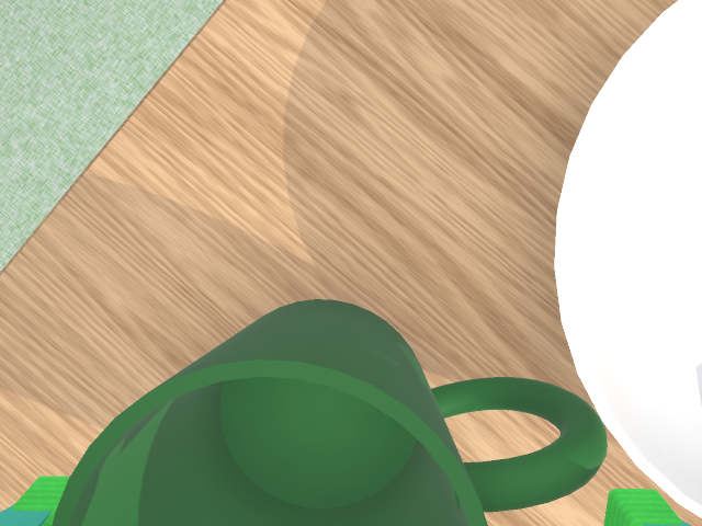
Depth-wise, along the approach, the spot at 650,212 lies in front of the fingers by 0.095 meters.
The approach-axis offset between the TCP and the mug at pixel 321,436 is 0.081 meters.
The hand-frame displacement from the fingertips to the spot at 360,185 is 0.003 meters right, 0.054 meters up and 0.104 meters forward.
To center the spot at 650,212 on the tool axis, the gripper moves 0.105 meters right and 0.046 meters up.
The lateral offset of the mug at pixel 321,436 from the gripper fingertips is 0.010 meters left.
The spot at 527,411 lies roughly 0.070 meters from the fingertips.
